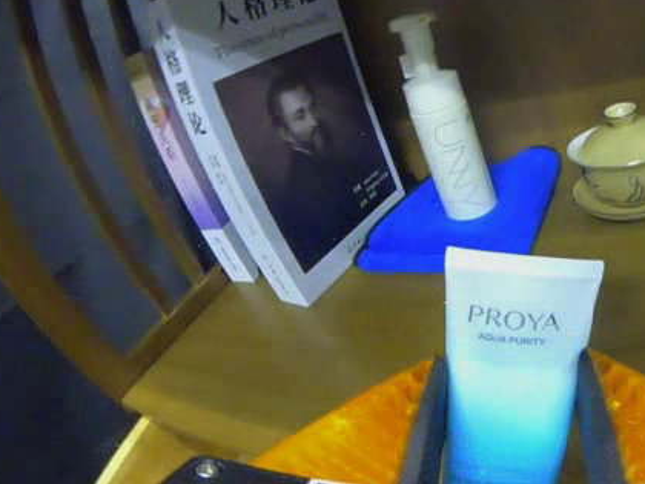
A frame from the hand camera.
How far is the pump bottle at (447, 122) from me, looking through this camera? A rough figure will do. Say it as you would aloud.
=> Thirty-five centimetres
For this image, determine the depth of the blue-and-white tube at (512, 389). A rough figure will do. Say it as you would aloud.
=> Thirteen centimetres
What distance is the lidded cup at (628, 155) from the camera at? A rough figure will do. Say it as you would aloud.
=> Twenty-eight centimetres
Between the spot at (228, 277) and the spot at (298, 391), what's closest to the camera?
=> The spot at (298, 391)
